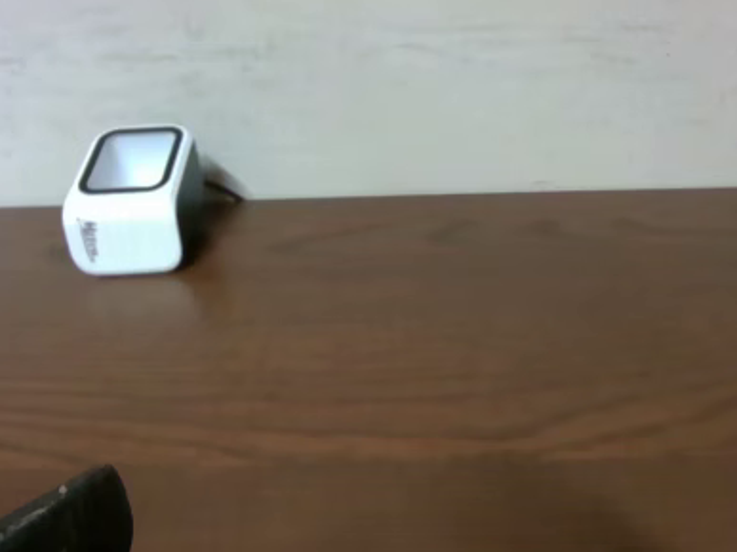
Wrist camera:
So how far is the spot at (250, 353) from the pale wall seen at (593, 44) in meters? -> roughly 0.393 metres
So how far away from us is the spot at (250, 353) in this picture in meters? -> Roughly 0.410 metres from the viewpoint.
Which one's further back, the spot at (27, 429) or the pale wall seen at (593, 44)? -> It would be the pale wall seen at (593, 44).
